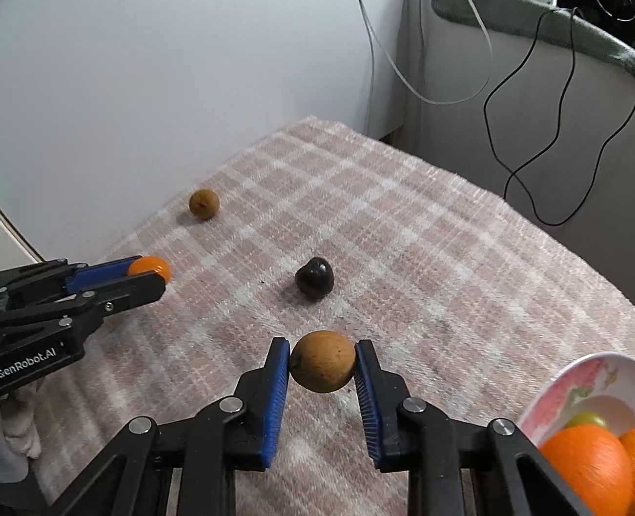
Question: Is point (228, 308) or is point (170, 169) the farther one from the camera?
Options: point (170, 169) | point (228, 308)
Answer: point (170, 169)

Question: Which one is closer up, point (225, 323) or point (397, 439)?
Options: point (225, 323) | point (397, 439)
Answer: point (397, 439)

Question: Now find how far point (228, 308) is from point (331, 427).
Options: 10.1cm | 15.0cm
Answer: 10.1cm

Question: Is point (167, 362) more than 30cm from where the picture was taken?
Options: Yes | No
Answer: No

